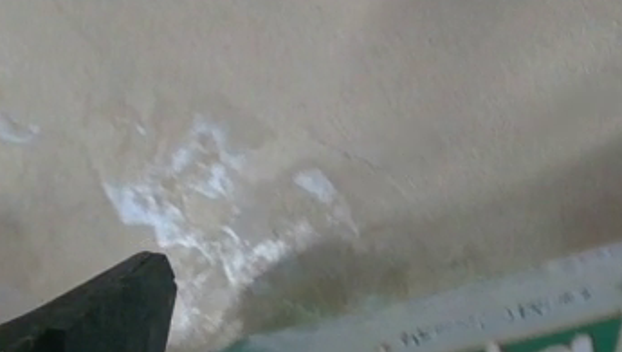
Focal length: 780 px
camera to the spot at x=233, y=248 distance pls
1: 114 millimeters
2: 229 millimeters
2
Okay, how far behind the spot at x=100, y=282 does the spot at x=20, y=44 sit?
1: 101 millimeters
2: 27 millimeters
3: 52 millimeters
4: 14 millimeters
1
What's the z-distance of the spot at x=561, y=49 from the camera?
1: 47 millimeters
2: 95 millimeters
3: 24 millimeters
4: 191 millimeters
4
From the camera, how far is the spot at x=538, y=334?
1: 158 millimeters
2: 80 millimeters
1
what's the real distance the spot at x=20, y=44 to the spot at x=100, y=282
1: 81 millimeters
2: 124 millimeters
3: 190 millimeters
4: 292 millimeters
2
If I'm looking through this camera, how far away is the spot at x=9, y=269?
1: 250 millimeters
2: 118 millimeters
1
